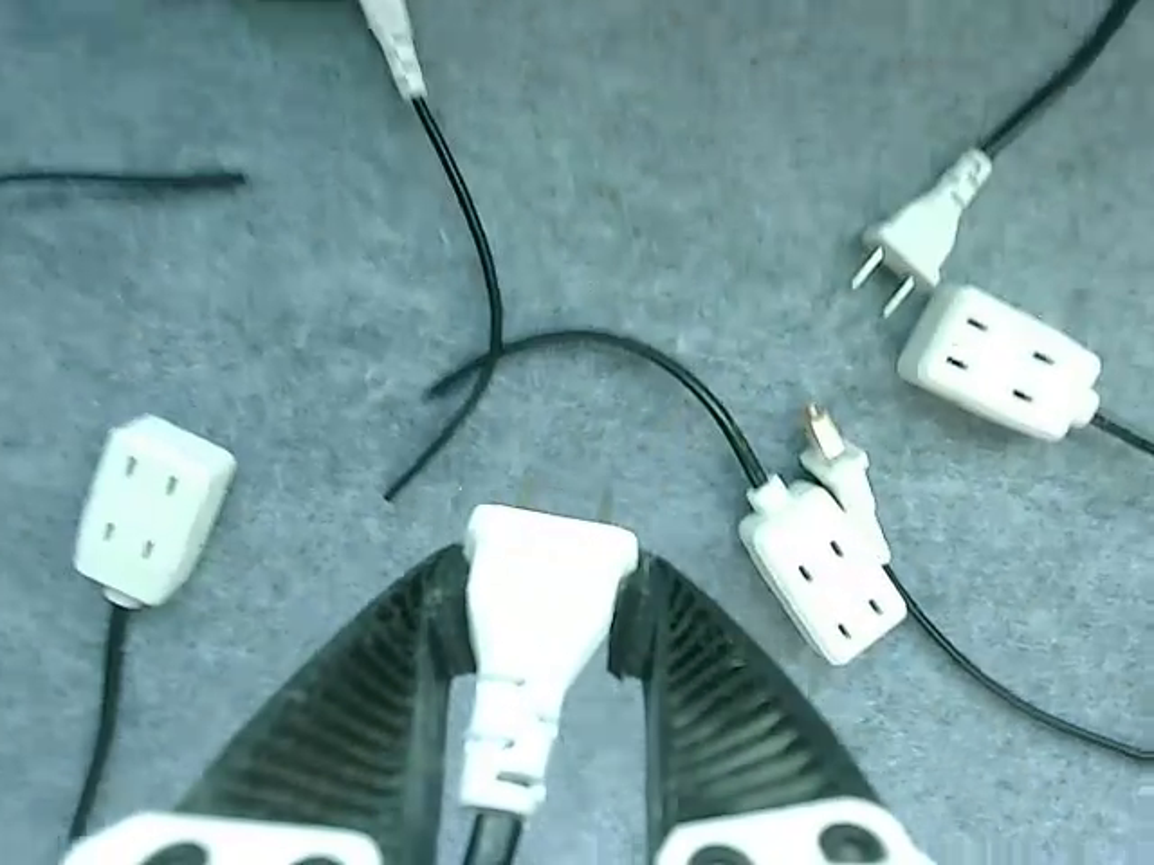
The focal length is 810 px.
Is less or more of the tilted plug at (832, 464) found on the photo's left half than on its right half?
Less.
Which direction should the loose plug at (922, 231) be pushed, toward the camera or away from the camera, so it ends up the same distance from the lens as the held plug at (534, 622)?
Toward the camera.
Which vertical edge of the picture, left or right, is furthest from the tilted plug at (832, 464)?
Left.
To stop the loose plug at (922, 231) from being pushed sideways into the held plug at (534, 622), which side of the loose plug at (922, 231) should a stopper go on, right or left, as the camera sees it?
Left.
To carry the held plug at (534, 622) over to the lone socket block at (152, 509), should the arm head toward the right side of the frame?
No.
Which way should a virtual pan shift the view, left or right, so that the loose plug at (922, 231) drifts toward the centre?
Right.
